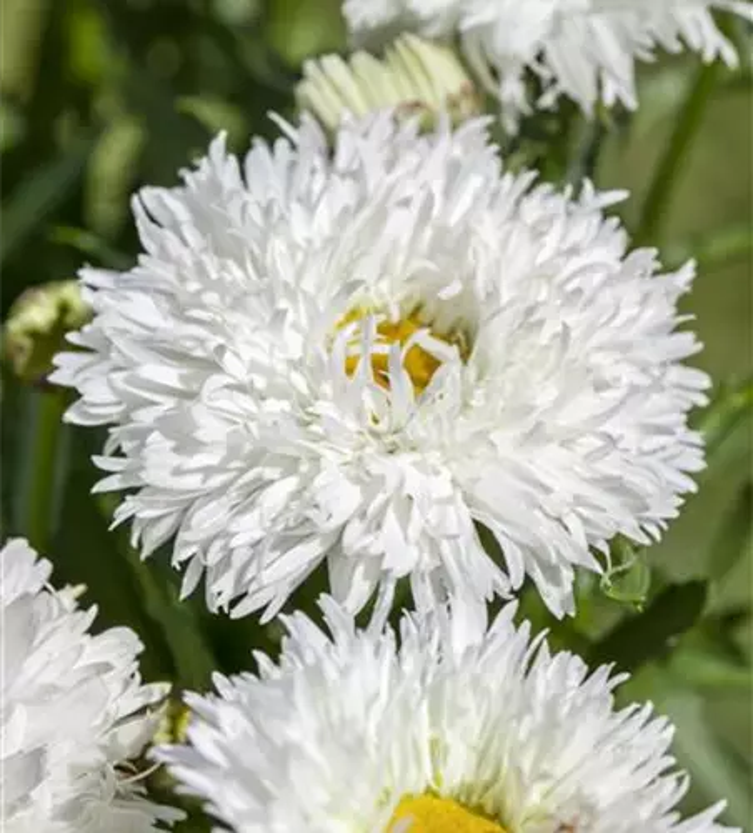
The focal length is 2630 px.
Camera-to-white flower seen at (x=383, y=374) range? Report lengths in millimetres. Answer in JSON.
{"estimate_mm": 340}
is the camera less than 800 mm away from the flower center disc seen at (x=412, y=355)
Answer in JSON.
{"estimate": true}
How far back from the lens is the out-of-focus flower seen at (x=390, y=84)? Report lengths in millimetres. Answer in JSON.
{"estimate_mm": 379}
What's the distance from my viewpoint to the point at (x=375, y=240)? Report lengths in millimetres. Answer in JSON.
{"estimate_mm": 349}
